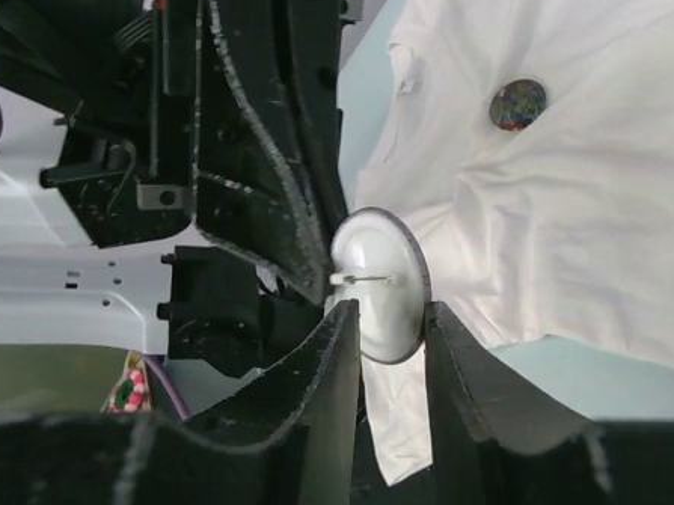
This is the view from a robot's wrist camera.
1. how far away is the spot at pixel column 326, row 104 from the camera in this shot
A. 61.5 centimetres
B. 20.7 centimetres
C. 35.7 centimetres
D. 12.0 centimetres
B.
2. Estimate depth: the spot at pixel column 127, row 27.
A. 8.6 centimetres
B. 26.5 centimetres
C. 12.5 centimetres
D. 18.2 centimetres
B.
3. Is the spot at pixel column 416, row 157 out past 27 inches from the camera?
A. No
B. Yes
A.
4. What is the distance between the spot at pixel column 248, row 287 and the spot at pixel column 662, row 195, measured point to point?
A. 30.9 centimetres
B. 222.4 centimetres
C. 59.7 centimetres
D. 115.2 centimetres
A.
